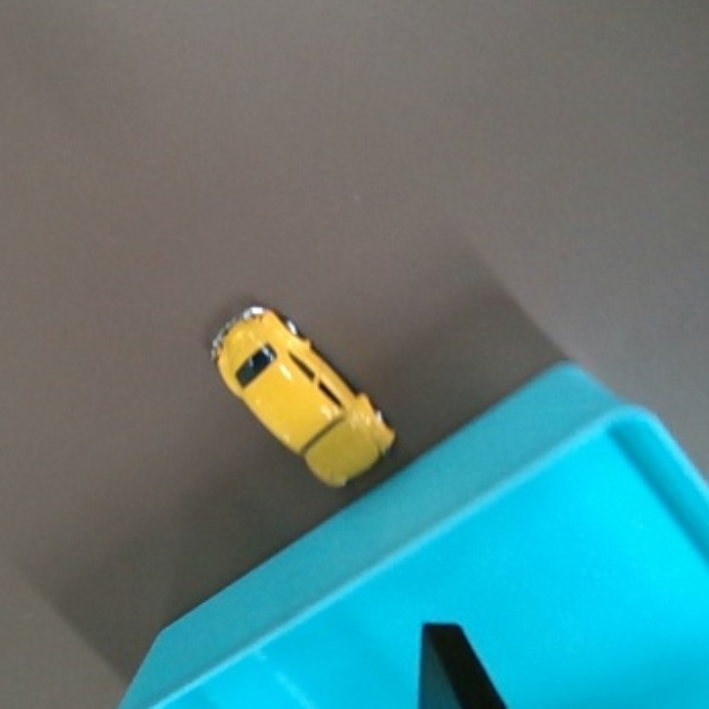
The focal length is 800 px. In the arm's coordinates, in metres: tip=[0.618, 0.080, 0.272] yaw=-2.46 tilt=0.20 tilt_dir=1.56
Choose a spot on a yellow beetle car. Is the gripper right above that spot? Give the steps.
Yellow beetle car: pixel (271, 367)
Going straight down, the gripper lands at: (285, 333)
Offset right in the image ~ -0.006 m
Offset up in the image ~ -0.015 m
Image right, in the arm's axes = (cos(yaw), sin(yaw)) = (cos(-2.46), sin(-2.46)) = (-0.777, -0.630)
Image up, in the arm's axes = (-sin(yaw), cos(yaw)) = (0.630, -0.777)
Move = offset right * image right + offset up * image up = -0.006 * (-0.777, -0.630) + (-0.015) * (0.630, -0.777) = (-0.005, 0.015) m
New position = tip + move = (0.618, 0.080) + (-0.005, 0.015) = (0.613, 0.095) m
Distance to move = sqrt((-0.005)**2 + 0.015**2) = 0.016 m
Lined up (within 0.02 m)? 0.016 < 0.02, so yes
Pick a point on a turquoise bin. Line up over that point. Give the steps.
Turquoise bin: pixel (558, 531)
Going straight down, the gripper lands at: (285, 333)
Offset right in the image ~ 0.154 m
Offset up in the image ~ -0.116 m
Image right, in the arm's axes = (cos(yaw), sin(yaw)) = (cos(-2.46), sin(-2.46)) = (-0.777, -0.630)
Image up, in the arm's axes = (-sin(yaw), cos(yaw)) = (0.630, -0.777)
Move = offset right * image right + offset up * image up = 0.154 * (-0.777, -0.630) + (-0.116) * (0.630, -0.777) = (-0.193, -0.007) m
New position = tip + move = (0.618, 0.080) + (-0.193, -0.007) = (0.425, 0.073) m
Distance to move = sqrt((-0.193)**2 + (-0.007)**2) = 0.193 m
Already lined up (within 0.02 m)? 0.193 >= 0.02, so no
